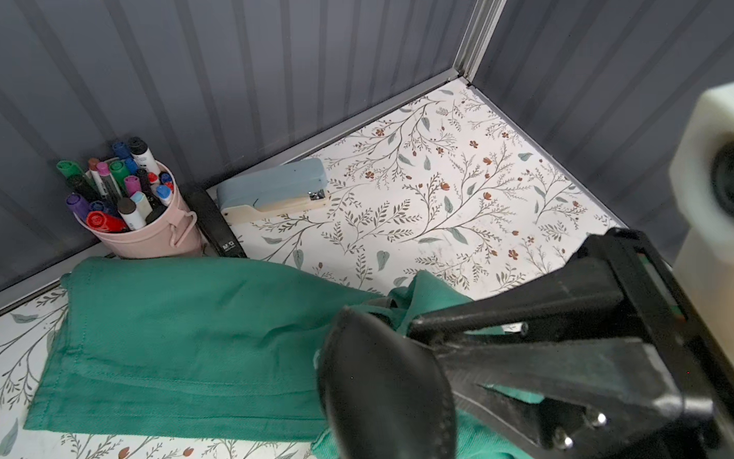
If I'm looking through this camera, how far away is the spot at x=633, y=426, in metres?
0.106 meters.
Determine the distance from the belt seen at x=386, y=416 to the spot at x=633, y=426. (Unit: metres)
0.095 meters.
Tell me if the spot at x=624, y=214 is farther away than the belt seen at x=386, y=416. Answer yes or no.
Yes.
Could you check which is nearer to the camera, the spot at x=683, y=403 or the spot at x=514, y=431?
The spot at x=683, y=403.
